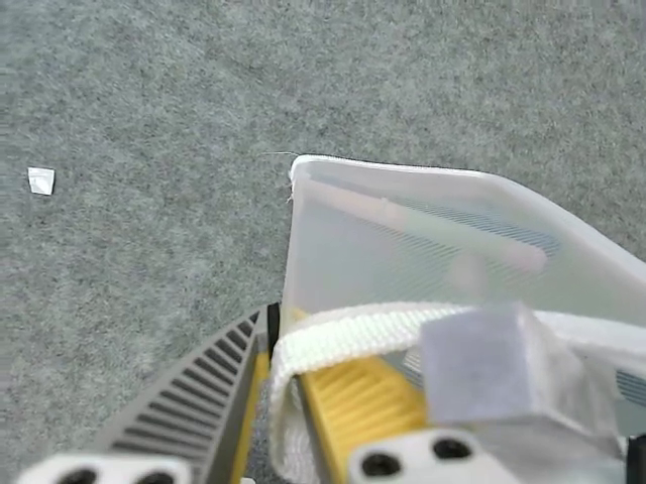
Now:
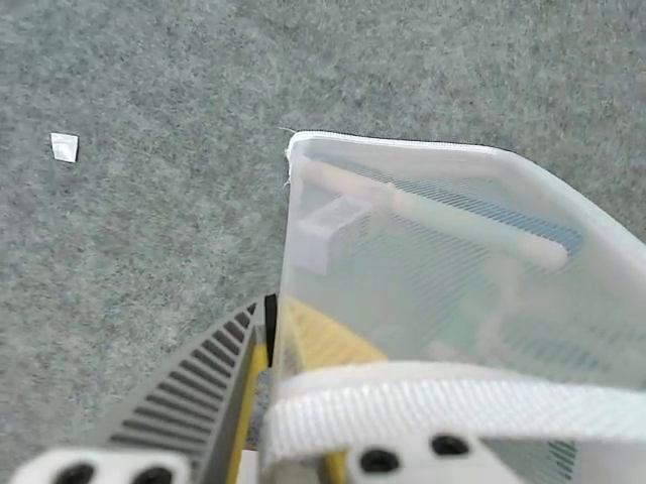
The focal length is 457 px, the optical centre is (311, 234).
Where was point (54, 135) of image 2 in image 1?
[30, 169]
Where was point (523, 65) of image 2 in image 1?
[469, 94]
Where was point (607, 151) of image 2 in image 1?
[554, 168]
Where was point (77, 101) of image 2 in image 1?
[55, 138]
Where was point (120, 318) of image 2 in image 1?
[94, 346]
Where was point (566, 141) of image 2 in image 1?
[516, 161]
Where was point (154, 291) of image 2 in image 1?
[129, 318]
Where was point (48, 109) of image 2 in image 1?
[27, 146]
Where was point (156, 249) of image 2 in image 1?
[131, 276]
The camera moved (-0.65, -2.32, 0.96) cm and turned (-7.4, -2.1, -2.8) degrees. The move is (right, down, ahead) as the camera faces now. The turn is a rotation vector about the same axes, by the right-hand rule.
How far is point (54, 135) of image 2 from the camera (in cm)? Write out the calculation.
In image 1: (30, 169)
Lens distortion: small
With the camera's turn undone = (30, 169) rotated by (7.4, 2.1, 2.8) degrees = (50, 96)
Parallax in y = 96 - 135 = -39 px
Pixels from centre = 96 - 234 = -138 px
Depth = (focal length * move down - pixels from centre * move ahead) / parallax = (457 * (-2.32) - (-138) * 0.96) / (-39) = (-1060.24 - (-132.48)) / (-39) = -927.76 / (-39) = 23.8 cm
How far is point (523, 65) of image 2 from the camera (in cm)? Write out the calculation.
In image 1: (469, 94)
Lens distortion: small
With the camera's turn undone = (469, 94) rotated by (7.4, 2.1, 2.8) degrees = (505, 33)
Parallax in y = 33 - 65 = -32 px
Pixels from centre = 33 - 234 = -201 px
Depth = (focal length * move down - pixels from centre * move ahead) / parallax = (457 * (-2.32) - (-201) * 0.96) / (-32) = (-1060.24 - (-192.96)) / (-32) = -867.28 / (-32) = 27.1 cm
